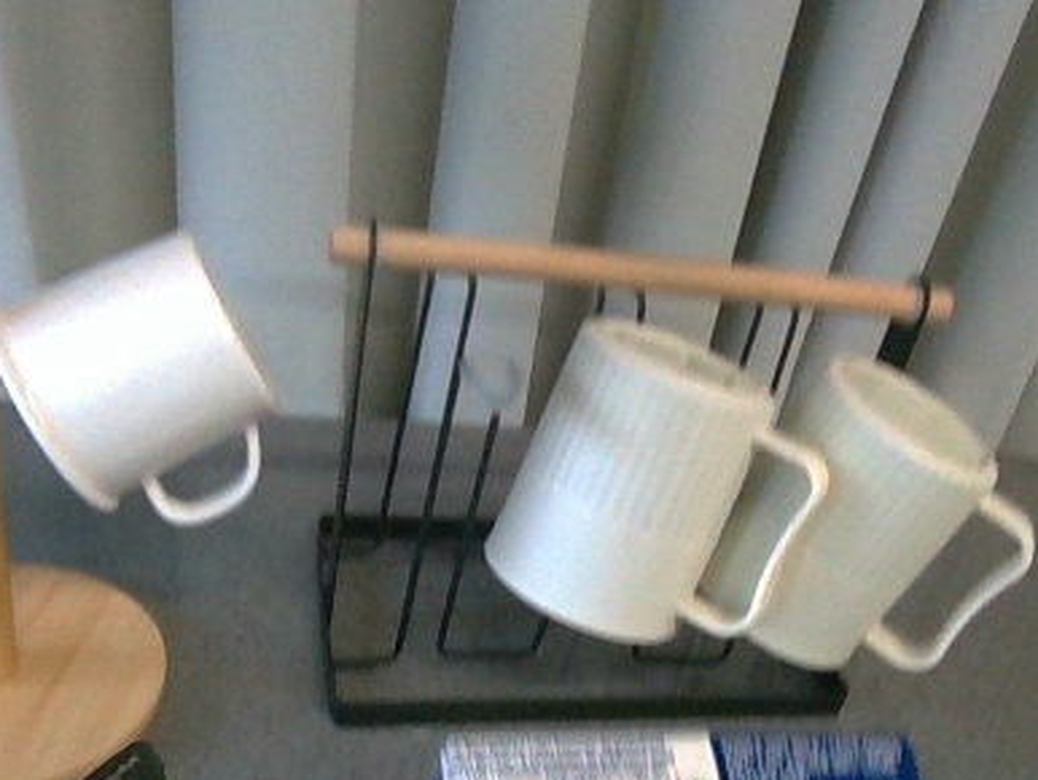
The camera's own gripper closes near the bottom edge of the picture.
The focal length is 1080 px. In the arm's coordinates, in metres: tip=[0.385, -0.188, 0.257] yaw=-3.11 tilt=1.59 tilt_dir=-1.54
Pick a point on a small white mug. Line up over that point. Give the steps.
Small white mug: pixel (135, 372)
Where the gripper would land: below the picture
Offset right in the picture ≈ -0.108 m
Offset up in the picture ≈ 0.232 m
Picture right, in the arm's axes = (cos(yaw), sin(yaw)) = (cos(-3.11), sin(-3.11)) = (-1.000, -0.032)
Picture up, in the arm's axes = (-sin(yaw), cos(yaw)) = (0.032, -1.000)
Move = offset right · picture right + offset up · picture up = -0.108 · (-1.000, -0.032) + 0.232 · (0.032, -1.000) = (0.115, -0.229) m
New position = tip + move = (0.385, -0.188) + (0.115, -0.229) = (0.500, -0.417) m
Distance to move = √(0.115² + (-0.229)²) = 0.256 m
Lined up before the move (within 0.02 m)? 0.256 ≥ 0.02, so no
